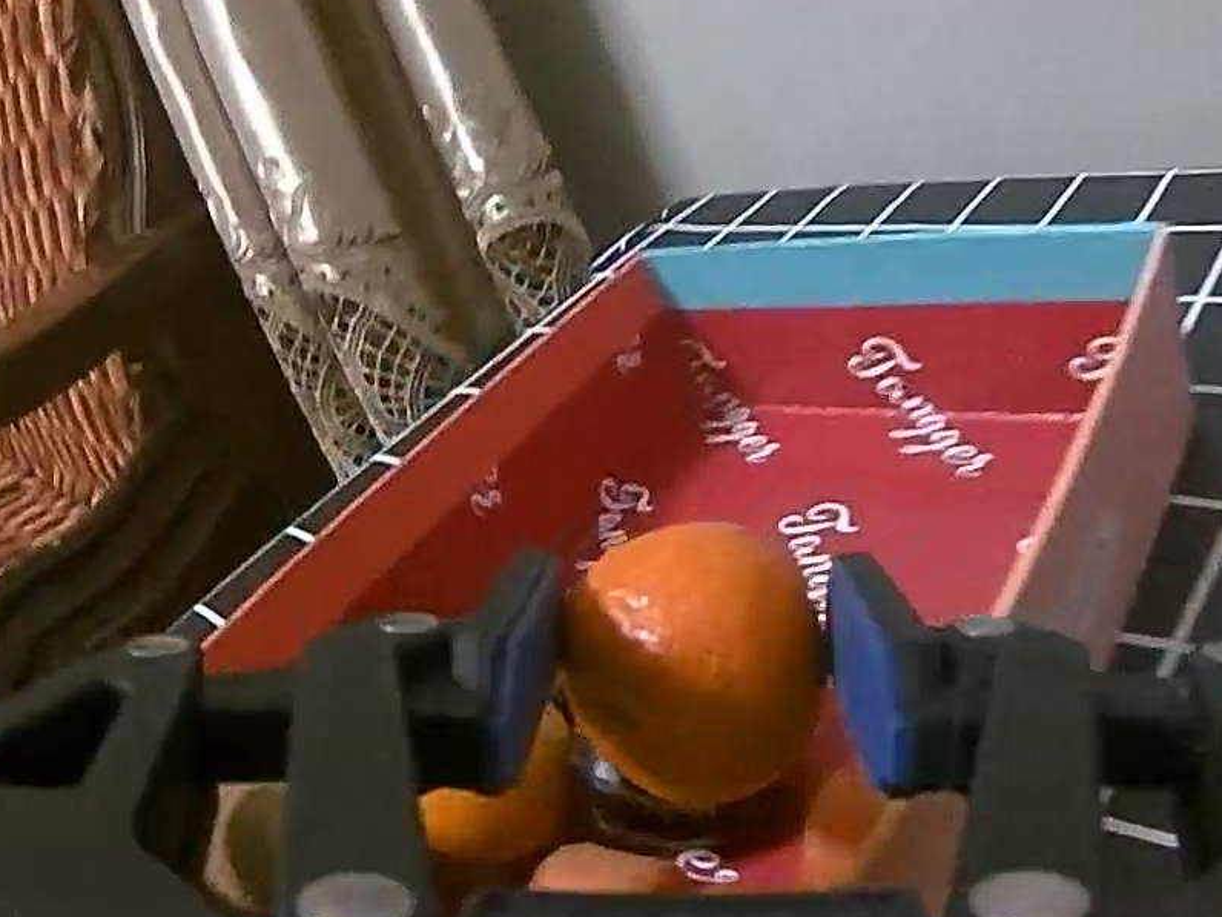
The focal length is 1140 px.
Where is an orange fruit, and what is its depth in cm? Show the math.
Pixel: (691, 653)
Edges: (570, 708), (815, 624)
Size in pixels = sqrt((815 - 570)^2 + (708 - 624)^2) = 259 px
Real size: about 3.0 cm
Depth = focal length * real size / size in pixels = 1140 * 3.0 / 259 = 13.2 cm
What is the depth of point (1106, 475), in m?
0.207
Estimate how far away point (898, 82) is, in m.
0.525
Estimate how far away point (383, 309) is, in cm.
61.7
